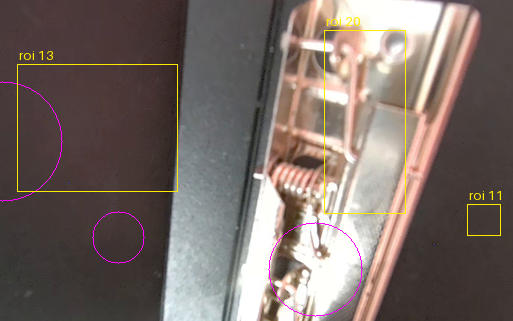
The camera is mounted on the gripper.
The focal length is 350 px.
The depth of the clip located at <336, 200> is 7.5 cm.
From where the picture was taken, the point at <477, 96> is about 6.5 cm away.
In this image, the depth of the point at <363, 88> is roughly 6.9 cm.
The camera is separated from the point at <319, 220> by 7.7 cm.
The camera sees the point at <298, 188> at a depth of 7.6 cm.
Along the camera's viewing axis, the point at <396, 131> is 6.8 cm out.
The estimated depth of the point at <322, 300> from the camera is 8.0 cm.
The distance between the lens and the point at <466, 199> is 6.8 cm.
